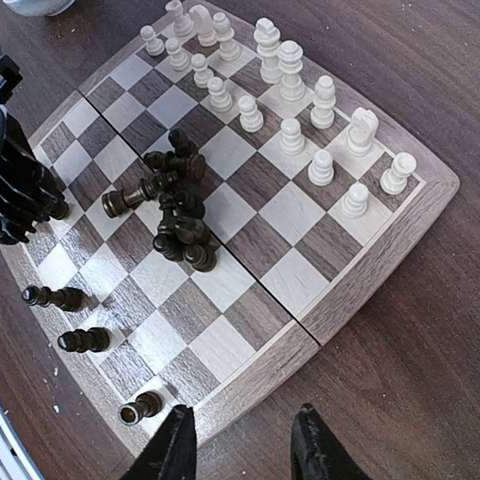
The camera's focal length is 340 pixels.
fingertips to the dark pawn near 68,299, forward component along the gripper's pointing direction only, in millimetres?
110 millimetres
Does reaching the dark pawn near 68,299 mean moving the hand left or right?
left
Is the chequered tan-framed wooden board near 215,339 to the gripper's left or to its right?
left
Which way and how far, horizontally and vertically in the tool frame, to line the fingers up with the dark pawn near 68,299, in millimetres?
116 millimetres to the left / 35 millimetres down
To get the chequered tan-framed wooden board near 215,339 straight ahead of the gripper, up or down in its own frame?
down
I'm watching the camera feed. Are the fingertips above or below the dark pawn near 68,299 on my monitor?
below
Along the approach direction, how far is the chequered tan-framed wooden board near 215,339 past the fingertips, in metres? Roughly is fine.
0.09 metres
